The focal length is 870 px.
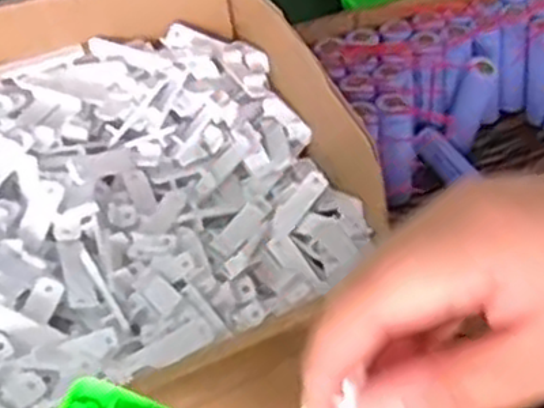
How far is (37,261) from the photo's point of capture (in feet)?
1.168

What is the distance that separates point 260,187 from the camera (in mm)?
387

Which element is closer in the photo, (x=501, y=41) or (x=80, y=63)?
(x=80, y=63)

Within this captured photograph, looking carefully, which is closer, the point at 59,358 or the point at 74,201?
the point at 59,358

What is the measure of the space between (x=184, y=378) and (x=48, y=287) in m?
0.076

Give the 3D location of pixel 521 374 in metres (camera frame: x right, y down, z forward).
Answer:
(0.064, 0.045, 0.218)

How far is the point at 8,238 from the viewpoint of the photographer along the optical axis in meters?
0.361

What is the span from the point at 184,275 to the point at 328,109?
8.8 centimetres

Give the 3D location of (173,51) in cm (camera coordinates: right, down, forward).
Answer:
(-4.1, -7.0, 42.3)

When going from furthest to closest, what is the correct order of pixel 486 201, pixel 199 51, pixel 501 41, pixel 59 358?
pixel 501 41 > pixel 199 51 > pixel 59 358 > pixel 486 201

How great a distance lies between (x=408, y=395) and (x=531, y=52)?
1.012ft

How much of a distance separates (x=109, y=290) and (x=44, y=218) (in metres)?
0.043

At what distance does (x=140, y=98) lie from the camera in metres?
0.410

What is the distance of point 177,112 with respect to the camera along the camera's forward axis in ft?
1.355

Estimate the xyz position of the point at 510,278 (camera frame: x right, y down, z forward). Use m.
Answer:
(0.059, 0.019, 0.210)

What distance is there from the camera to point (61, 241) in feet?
1.208

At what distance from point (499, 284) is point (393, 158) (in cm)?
25.2

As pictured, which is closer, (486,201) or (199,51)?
(486,201)

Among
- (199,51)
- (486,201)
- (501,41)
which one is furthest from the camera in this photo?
(501,41)

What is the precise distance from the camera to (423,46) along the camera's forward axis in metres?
0.470

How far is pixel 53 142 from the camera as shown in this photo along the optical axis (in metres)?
0.397

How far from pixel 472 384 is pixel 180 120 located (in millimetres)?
230

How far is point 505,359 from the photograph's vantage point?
0.714 ft
